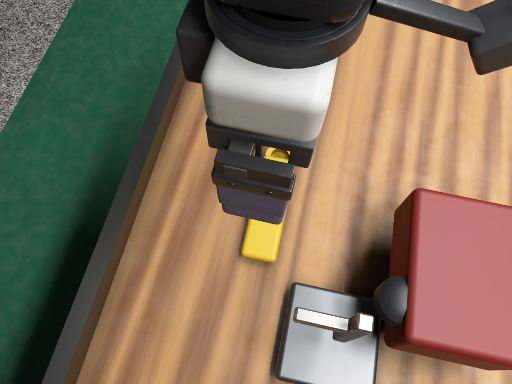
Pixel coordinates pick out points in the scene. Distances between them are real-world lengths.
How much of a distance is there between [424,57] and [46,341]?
1.337 meters

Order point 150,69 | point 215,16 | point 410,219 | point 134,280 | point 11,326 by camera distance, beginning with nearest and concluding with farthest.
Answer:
point 215,16 < point 410,219 < point 134,280 < point 11,326 < point 150,69

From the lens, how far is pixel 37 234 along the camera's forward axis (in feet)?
4.781

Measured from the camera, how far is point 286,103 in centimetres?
16.3

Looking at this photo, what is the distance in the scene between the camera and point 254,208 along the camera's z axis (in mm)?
236

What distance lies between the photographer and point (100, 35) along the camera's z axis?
6.046 ft

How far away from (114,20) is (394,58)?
156.4cm

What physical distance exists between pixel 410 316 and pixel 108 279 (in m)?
0.366

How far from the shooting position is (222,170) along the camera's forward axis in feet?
0.663

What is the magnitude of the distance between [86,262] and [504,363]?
131.1 centimetres

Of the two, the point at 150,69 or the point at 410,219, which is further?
the point at 150,69

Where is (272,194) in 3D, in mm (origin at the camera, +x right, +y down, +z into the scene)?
(8, 1, 207)

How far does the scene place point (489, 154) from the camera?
64.4 cm

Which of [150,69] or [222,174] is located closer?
[222,174]

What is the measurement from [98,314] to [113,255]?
2.98 inches

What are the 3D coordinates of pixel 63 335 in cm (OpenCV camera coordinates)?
(-22.5, 16.8, 48.2)

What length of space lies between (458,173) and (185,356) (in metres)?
0.475

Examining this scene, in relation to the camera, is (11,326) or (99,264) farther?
(11,326)

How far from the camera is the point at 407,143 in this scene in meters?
0.648

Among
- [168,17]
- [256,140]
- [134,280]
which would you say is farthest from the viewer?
[168,17]

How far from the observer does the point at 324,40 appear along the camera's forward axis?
156 mm

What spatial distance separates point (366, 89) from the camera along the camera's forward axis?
69.0 centimetres

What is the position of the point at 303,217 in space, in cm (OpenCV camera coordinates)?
(6.8, 3.7, 59.3)
